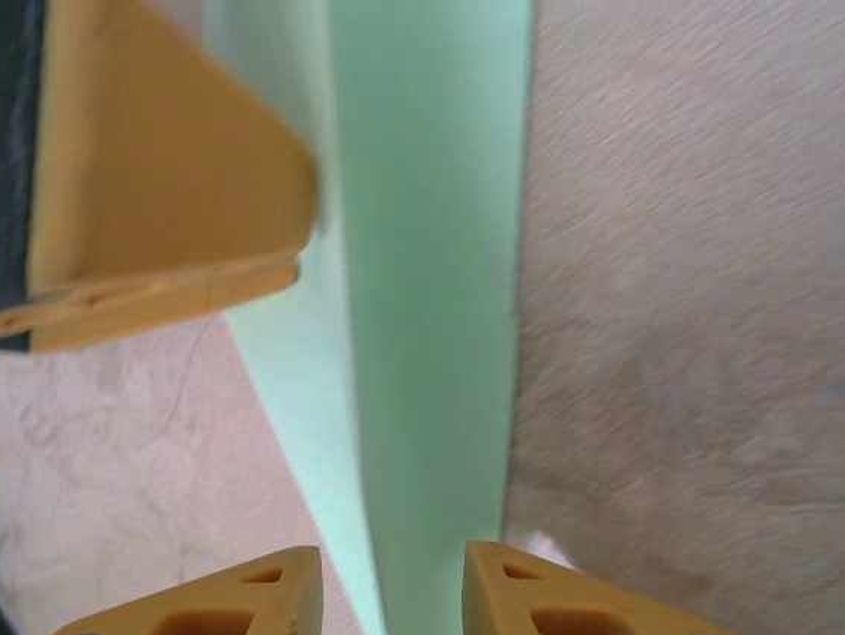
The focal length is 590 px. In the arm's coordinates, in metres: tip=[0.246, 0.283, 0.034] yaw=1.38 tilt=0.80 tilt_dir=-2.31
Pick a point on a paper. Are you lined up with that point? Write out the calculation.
Paper: pixel (424, 301)
Spot straight below the gripper: (475, 531)
Gap right in the picture: about -0.010 m
Gap up in the picture: about 0.043 m
Picture right, in the arm's axes = (cos(yaw), sin(yaw)) = (cos(1.38), sin(1.38)) = (0.190, 0.982)
Picture up, in the arm's axes = (-sin(yaw), cos(yaw)) = (-0.982, 0.190)
Move = gap right * picture right + gap up * picture up = -0.010 * (0.190, 0.982) + 0.043 * (-0.982, 0.190) = (-0.044, -0.002) m
Goal = tip + move = (0.246, 0.283) + (-0.044, -0.002) = (0.202, 0.281) m
Distance to move = sqrt((-0.044)^2 + (-0.002)^2) = 0.044 m
Lined up (within 0.02 m)? 0.044 >= 0.02, so no
